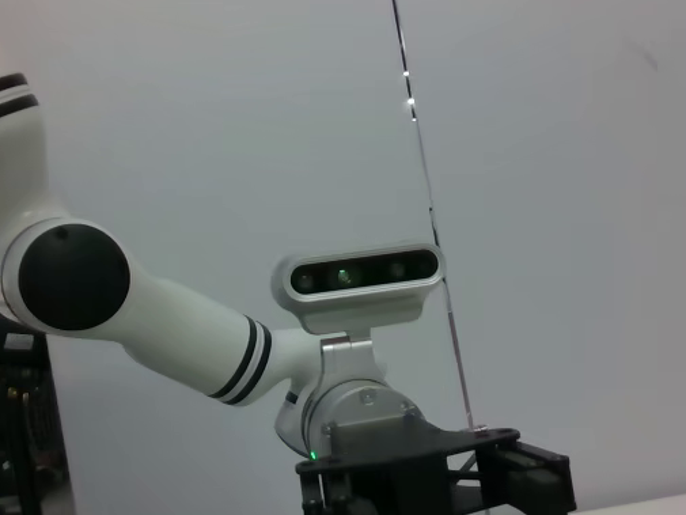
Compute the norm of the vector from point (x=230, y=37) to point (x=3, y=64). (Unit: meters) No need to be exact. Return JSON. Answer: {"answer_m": 0.43}
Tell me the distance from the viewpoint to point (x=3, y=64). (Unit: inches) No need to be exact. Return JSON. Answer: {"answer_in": 17}
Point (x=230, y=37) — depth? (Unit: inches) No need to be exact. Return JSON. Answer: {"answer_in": 33}
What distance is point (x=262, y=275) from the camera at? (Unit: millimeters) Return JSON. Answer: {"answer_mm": 850}
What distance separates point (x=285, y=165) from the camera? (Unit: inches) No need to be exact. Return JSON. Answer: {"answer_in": 33}
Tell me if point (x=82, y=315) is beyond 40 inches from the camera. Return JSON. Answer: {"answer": false}
